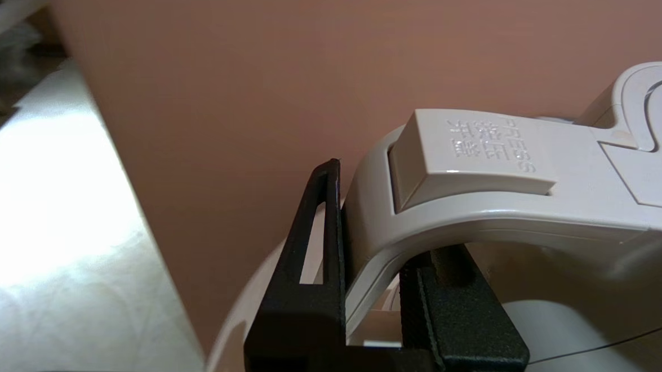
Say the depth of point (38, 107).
201.5 centimetres
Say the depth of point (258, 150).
45.5 centimetres
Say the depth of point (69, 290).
133.8 centimetres
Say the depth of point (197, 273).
61.6 centimetres
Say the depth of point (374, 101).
42.5 centimetres
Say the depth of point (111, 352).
118.3 centimetres
